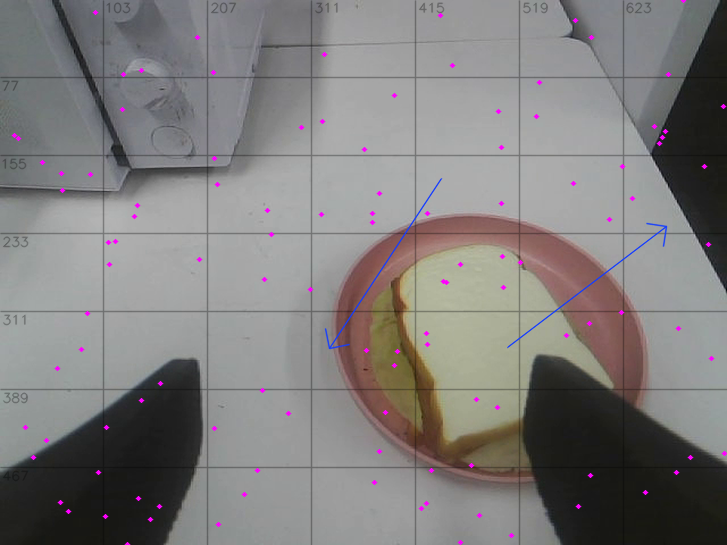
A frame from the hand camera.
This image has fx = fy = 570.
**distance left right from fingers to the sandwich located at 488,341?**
Roughly 3.2 inches to the right for the sandwich located at 488,341.

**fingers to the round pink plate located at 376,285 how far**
The fingertips are 12.4 inches from the round pink plate located at 376,285.

